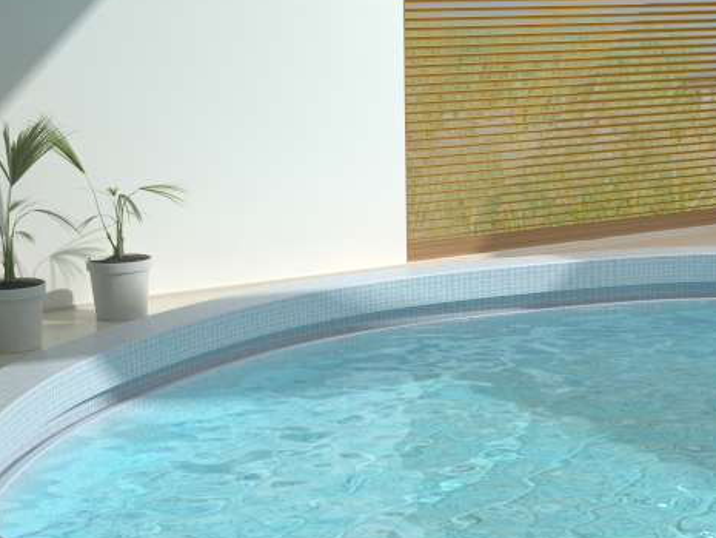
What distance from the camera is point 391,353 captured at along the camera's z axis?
8497 millimetres

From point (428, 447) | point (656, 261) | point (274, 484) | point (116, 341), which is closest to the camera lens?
point (274, 484)

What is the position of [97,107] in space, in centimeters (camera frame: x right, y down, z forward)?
(-167, -104, 874)

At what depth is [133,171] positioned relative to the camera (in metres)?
8.93

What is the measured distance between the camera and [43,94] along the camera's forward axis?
8551 mm

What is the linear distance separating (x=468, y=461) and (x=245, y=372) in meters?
2.17

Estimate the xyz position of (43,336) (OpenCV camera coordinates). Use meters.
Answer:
(-1.85, 0.40, 7.97)

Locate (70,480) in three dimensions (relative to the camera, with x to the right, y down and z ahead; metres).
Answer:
(-1.31, 0.96, 6.11)

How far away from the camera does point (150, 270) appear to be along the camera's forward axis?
908 centimetres

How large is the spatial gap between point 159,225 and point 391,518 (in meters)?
4.04

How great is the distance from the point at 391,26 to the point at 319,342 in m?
2.46

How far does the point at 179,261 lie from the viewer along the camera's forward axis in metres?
9.19

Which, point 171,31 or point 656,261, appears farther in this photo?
point 656,261

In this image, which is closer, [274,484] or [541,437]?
[274,484]

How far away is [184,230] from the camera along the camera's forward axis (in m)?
9.17

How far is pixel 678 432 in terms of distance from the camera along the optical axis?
6.70 meters

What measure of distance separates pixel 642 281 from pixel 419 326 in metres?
1.77

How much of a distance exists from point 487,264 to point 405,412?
274 centimetres

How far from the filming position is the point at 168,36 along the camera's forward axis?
29.3ft

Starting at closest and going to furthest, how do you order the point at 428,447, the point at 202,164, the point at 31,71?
1. the point at 428,447
2. the point at 31,71
3. the point at 202,164

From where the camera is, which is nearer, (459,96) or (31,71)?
(31,71)

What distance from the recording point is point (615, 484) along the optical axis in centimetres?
593

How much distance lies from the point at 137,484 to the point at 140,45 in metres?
3.73
